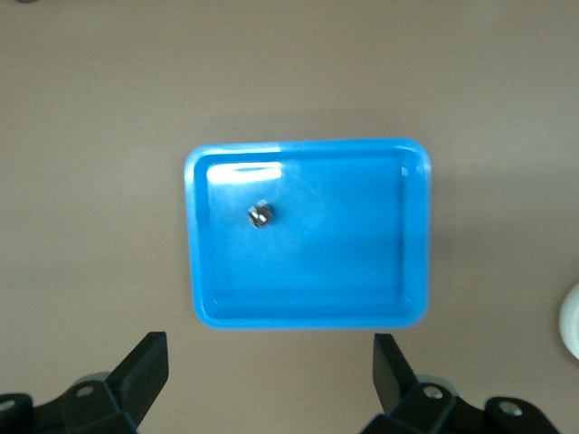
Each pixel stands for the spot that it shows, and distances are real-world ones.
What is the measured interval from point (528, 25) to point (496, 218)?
265mm

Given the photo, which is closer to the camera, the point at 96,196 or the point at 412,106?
the point at 412,106

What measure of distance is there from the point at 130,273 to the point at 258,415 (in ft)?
0.988

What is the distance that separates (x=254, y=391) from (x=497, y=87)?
0.574m

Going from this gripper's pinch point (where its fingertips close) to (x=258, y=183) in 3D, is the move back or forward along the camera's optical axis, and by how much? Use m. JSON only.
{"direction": "forward", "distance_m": 0.345}

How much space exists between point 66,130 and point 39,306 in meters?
0.277

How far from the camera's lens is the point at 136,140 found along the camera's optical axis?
51.0cm

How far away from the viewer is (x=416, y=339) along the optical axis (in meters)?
0.532

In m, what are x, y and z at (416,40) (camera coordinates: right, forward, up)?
(0.171, 0.479, 0.249)

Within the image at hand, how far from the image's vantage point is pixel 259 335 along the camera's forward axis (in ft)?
1.770

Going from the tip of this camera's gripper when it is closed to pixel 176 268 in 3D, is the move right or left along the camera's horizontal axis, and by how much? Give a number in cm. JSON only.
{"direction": "left", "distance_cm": 16.5}

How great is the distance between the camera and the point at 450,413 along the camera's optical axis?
9.6 cm

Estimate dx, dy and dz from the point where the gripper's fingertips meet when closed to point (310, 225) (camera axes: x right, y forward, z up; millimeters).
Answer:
(37, 350, 55)

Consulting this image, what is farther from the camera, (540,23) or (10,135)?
(10,135)

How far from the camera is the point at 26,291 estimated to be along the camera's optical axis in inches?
21.42

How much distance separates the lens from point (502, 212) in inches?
19.80

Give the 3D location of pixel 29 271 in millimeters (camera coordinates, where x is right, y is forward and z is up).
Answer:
(-409, 540, -79)

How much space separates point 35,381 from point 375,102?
0.685m

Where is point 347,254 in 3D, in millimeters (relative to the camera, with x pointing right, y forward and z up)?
(82, 518, -50)

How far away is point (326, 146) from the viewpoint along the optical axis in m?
0.472

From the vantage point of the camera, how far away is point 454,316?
525mm

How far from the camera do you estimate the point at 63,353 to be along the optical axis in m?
0.555

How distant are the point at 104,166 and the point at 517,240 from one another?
616 millimetres

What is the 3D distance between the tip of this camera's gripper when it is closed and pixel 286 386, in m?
0.432
